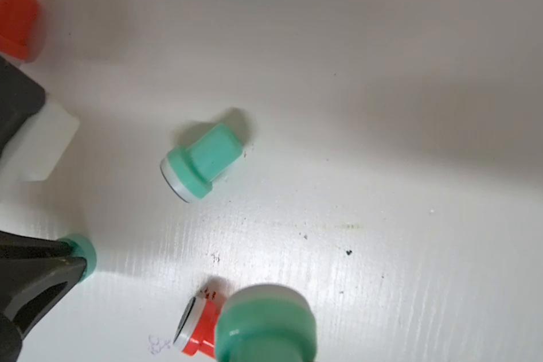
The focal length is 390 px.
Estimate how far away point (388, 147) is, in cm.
17.9
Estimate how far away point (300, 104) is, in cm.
18.3
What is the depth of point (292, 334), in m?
0.097
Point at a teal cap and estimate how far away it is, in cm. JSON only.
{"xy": [194, 164], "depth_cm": 18.0}
